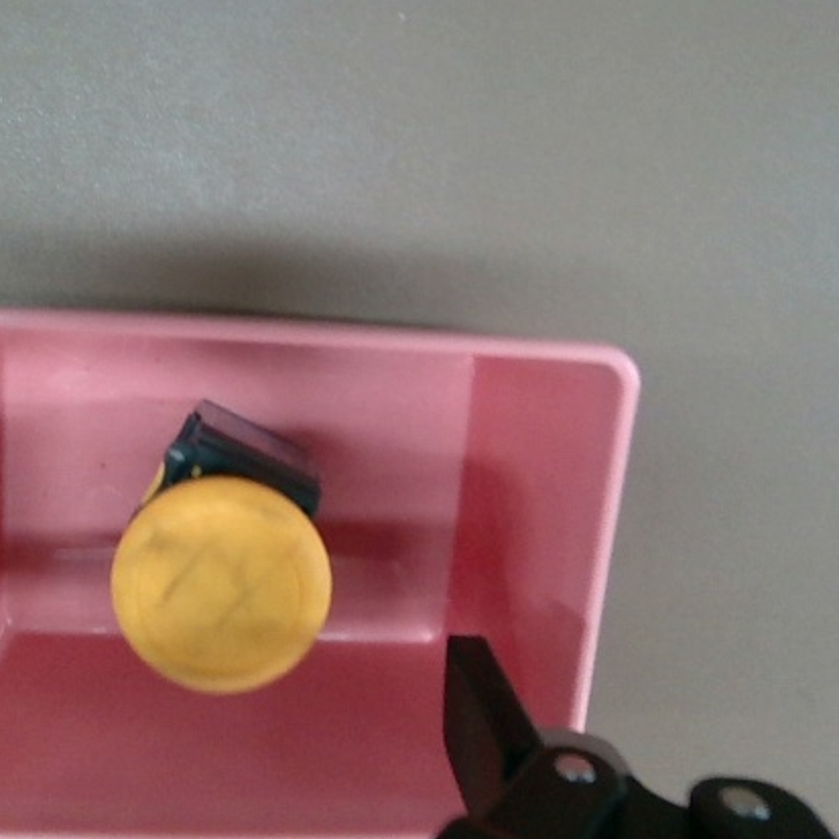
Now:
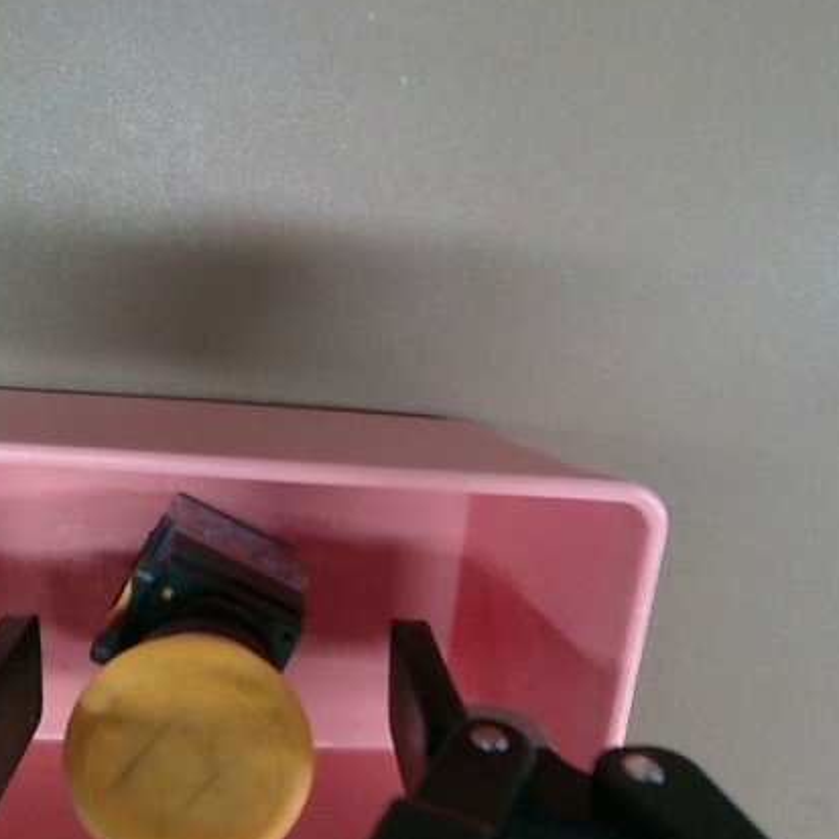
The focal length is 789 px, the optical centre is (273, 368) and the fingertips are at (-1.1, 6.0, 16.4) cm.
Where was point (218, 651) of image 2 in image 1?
[244, 488]
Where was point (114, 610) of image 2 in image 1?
[149, 486]
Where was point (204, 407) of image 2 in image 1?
[221, 315]
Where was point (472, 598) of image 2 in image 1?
[471, 494]
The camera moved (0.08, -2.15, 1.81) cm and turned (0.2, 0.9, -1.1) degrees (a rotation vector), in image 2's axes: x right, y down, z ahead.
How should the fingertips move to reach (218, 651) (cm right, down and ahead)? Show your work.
Match in image 1: (244, 488)
Lens distortion: small
Without the rotation = (244, 488) rotated by (-0.2, -0.9, 1.1) degrees = (229, 490)
Parallax in y = 490 − 651 = -161 px
Pixels from centre = 490 − 368 = 122 px
Depth = (focal length × move down − pixels from centre × move ahead) / parallax = (789 × (-2.15) − 122 × 1.81) / (-161) = (-1696.35 − 220.82) / (-161) = -1917.17 / (-161) = 11.9 cm
Right of the camera = (x − centre x) × depth / focal length = (218 − 273) × 11.9 / 789 = -0.8 cm
Down from the camera = (y − centre y) × depth / focal length = (651 − 368) × 11.9 / 789 = 4.3 cm
Offset = (right, down, depth) − fingertips = (-0.8, 4.3, 11.9) − (-1.1, 6.0, 16.4) = (0.3, -1.7, -4.5) cm
Would the fingertips close on that exact spot? no
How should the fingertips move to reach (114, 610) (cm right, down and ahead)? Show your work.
Match in image 1: (149, 486)
Lens distortion: small
Without the rotation = (149, 486) rotated by (-0.2, -0.9, 1.1) degrees = (134, 487)
Parallax in y = 487 − 610 = -123 px
Pixels from centre = 487 − 368 = 119 px
Depth = (focal length × move down − pixels from centre × move ahead) / parallax = (789 × (-2.15) − 119 × 1.81) / (-123) = (-1696.35 − 215.39) / (-123) = -1911.74 / (-123) = 15.5 cm
Right of the camera = (x − centre x) × depth / focal length = (114 − 273) × 15.5 / 789 = -3.1 cm
Down from the camera = (y − centre y) × depth / focal length = (610 − 368) × 15.5 / 789 = 4.8 cm
Offset = (right, down, depth) − fingertips = (-3.1, 4.8, 15.5) − (-1.1, 6.0, 16.4) = (-2.0, -1.2, -0.9) cm
Would the fingertips close on that exact spot? maybe
